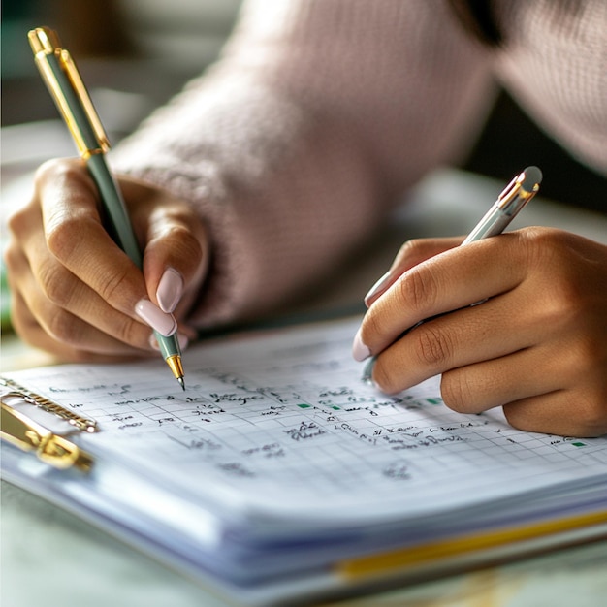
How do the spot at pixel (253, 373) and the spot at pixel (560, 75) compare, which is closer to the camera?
The spot at pixel (253, 373)

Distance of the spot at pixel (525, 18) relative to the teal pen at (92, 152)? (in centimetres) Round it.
22 cm

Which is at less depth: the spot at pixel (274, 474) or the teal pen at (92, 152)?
The spot at pixel (274, 474)

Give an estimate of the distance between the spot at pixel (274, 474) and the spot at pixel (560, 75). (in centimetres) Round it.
29 cm

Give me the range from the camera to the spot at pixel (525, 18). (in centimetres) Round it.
58 cm

